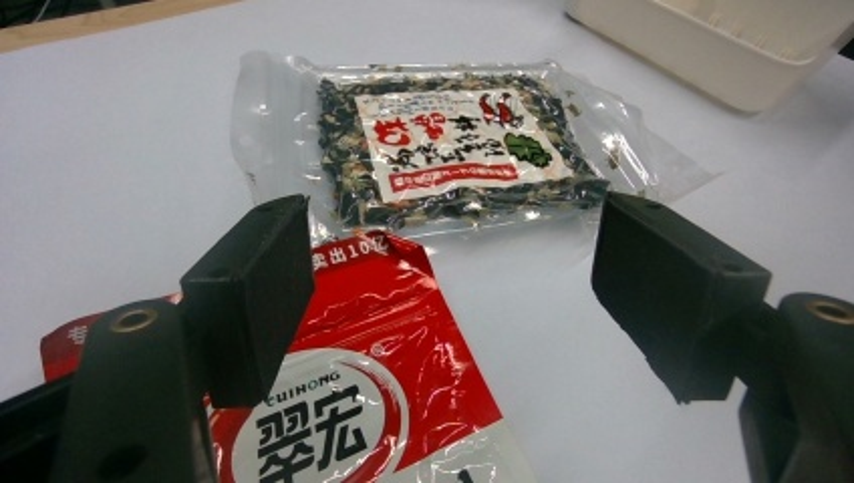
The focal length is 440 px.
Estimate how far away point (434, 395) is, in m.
0.19
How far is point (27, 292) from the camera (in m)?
0.20
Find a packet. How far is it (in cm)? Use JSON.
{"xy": [428, 149], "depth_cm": 26.9}
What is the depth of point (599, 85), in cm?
37.1
